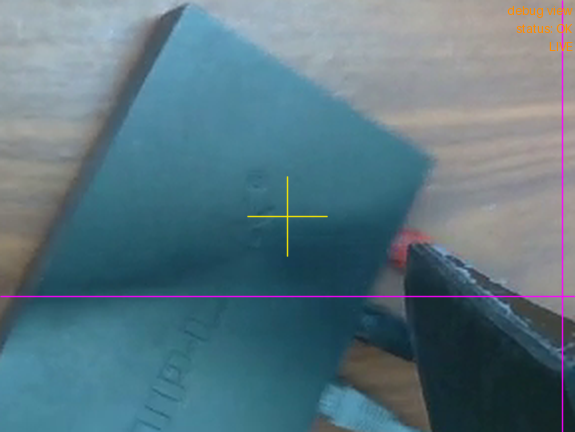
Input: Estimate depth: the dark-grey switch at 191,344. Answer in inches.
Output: 9.1 inches
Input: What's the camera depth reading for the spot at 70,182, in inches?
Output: 9.3 inches
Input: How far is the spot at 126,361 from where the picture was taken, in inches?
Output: 8.8 inches
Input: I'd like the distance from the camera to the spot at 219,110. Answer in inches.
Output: 8.9 inches
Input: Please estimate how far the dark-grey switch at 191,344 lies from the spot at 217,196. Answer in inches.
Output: 1.7 inches
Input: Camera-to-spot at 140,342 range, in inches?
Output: 8.9 inches
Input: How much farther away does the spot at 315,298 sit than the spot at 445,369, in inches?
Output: 4.6 inches
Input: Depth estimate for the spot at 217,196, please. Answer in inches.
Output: 9.0 inches
